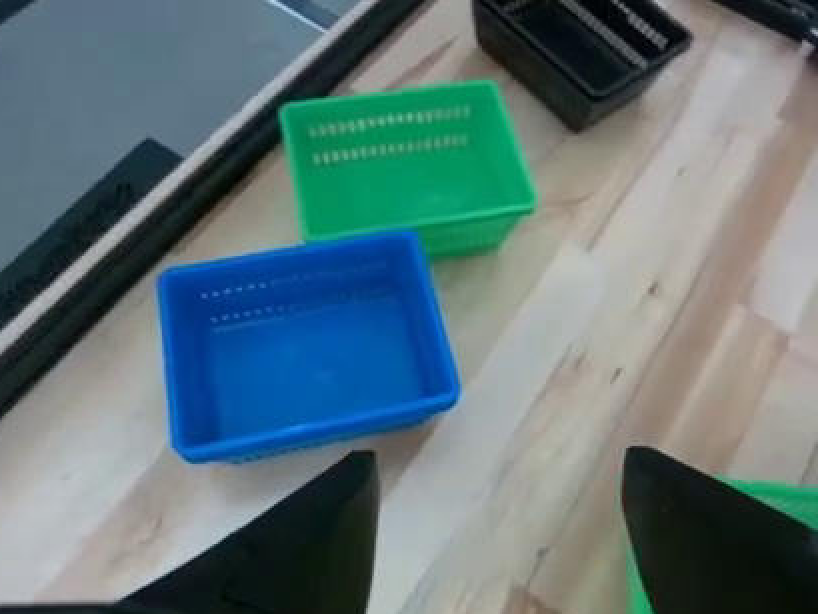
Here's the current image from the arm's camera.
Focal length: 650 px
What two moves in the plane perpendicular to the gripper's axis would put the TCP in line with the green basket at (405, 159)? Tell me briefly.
Jog 0.039 m left and 0.036 m up.
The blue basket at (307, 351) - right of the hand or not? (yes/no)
no
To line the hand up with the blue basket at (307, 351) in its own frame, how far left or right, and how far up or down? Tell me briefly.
Move 0.098 m left and 0.080 m down.
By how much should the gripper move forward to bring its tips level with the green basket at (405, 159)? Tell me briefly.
0.424 m from the fingertips.
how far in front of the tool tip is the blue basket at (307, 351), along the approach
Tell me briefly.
About 0.305 m, forward only.
